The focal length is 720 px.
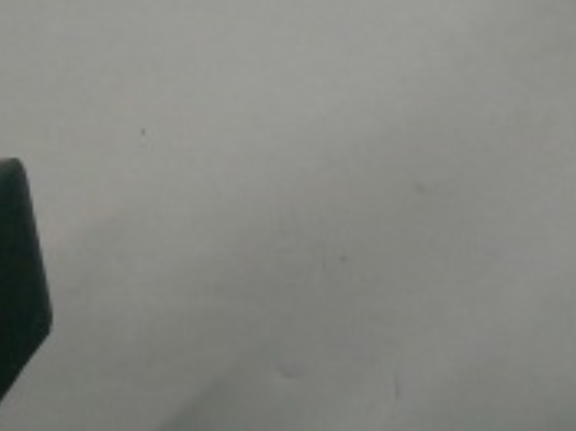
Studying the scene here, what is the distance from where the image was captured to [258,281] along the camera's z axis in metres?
0.133

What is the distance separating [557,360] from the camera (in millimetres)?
125

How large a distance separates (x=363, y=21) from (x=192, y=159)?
0.188 ft

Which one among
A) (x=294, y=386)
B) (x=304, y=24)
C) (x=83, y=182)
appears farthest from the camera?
(x=304, y=24)

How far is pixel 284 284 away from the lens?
132 millimetres

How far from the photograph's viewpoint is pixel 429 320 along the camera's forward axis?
0.129 metres

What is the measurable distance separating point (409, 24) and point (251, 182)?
6.1 cm

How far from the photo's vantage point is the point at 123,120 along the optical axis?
0.153 m

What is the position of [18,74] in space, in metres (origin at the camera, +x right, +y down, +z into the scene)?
(-0.057, -0.030, 0.160)

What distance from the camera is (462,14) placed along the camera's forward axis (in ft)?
0.576

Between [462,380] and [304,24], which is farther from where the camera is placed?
[304,24]

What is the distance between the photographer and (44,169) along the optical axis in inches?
5.73

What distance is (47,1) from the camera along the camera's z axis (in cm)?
17.3

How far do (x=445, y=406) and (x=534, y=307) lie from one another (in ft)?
0.089

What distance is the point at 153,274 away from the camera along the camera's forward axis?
0.133 m

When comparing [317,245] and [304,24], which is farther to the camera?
[304,24]

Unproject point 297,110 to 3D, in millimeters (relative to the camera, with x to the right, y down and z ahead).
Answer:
(3, -23, 156)

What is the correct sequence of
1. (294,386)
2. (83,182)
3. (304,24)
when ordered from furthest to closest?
(304,24) → (83,182) → (294,386)

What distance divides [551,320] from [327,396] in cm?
4.5

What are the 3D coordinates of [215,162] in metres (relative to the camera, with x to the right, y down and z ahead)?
(-0.014, -0.011, 0.148)

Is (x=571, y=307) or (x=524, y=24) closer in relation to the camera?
(x=571, y=307)
